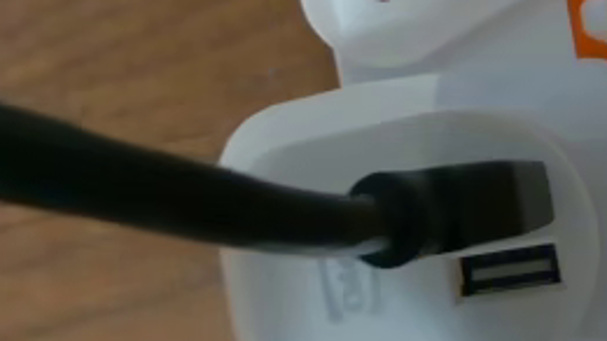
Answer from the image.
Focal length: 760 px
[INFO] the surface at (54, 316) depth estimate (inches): 7.9
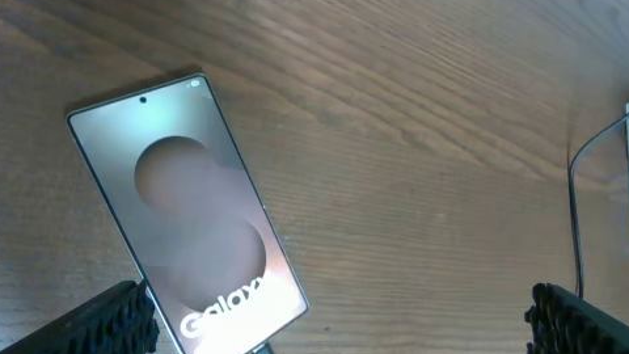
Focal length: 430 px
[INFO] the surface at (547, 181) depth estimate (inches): 17.6
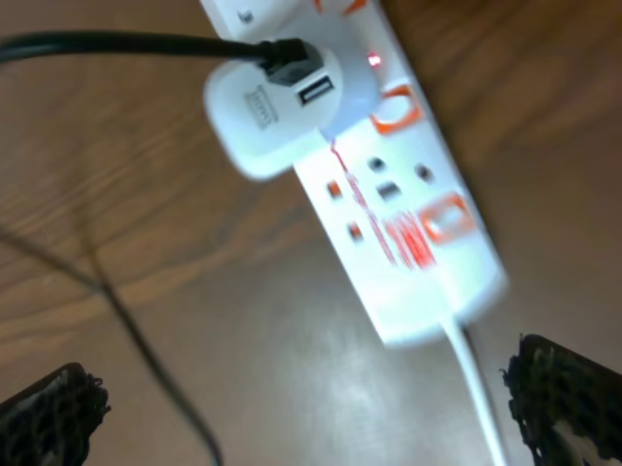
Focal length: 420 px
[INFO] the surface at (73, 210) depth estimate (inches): 10.3
